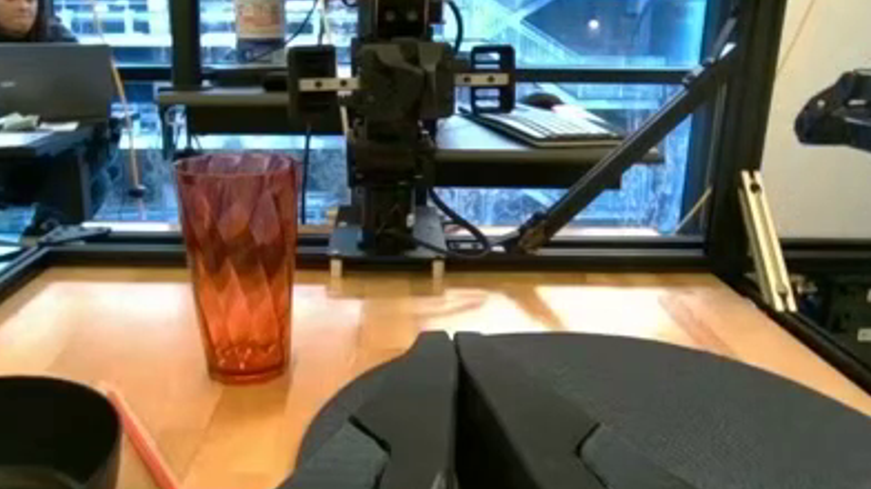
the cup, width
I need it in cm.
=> 7.5
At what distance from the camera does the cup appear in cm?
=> 48.9
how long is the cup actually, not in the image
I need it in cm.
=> 16.9
